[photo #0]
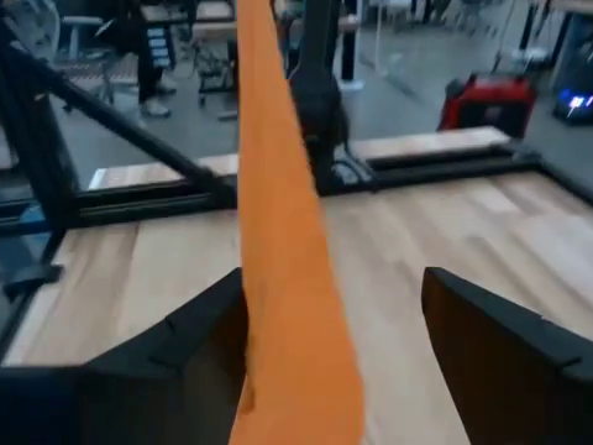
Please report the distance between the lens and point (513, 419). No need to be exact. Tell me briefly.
Point (513, 419) appears at a camera distance of 7 cm.

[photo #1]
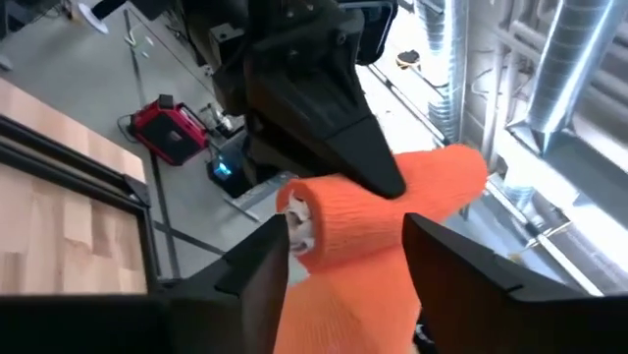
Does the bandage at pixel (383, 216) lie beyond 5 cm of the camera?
Yep

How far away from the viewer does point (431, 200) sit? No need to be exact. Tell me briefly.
Point (431, 200) is at a depth of 14 cm.

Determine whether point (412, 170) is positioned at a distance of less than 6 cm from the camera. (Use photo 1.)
Nope

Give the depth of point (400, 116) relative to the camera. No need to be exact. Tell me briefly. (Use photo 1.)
The distance from the camera to point (400, 116) is 440 cm.

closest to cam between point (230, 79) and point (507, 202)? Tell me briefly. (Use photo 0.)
Between point (230, 79) and point (507, 202), the one that comes first in depth is point (507, 202).

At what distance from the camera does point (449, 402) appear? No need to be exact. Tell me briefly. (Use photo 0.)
Looking through the camera, point (449, 402) is about 33 cm away.

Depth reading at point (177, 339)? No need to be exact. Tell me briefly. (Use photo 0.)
Point (177, 339) is at a depth of 7 cm.

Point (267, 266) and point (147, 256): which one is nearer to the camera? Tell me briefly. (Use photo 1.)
Weighing point (267, 266) against point (147, 256) for camera distance, the nearer is point (267, 266).

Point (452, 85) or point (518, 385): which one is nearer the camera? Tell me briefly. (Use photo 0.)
Comparing point (452, 85) and point (518, 385), the smaller distance from the camera belongs to point (518, 385).

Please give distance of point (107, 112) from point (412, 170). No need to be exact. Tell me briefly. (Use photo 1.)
Measured point to point, point (107, 112) and point (412, 170) are 265 cm apart.

